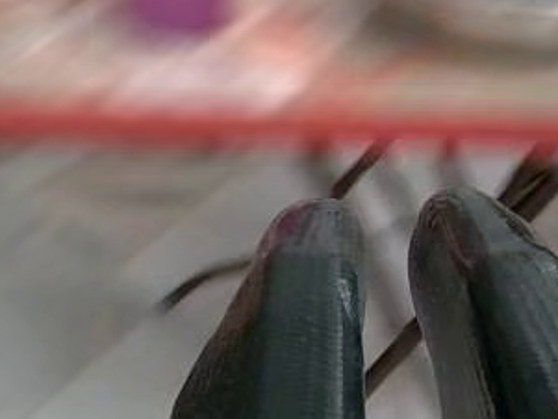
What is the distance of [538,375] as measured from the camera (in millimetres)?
61

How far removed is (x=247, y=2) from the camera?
16.49 inches

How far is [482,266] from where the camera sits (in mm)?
74

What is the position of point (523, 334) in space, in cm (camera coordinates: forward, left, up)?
(6.5, -2.1, -1.1)

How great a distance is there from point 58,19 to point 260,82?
124 millimetres

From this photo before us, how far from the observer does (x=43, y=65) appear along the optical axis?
1.128 feet

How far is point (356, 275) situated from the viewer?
80mm

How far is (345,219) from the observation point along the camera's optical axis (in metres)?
0.091

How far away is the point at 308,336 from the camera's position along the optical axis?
66 millimetres

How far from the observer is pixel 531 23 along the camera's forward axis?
14.16 inches

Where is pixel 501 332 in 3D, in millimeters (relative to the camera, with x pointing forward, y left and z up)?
(66, -20, -11)

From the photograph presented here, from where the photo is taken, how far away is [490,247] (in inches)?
3.02

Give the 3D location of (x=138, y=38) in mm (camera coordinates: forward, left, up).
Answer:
(375, 69, 84)
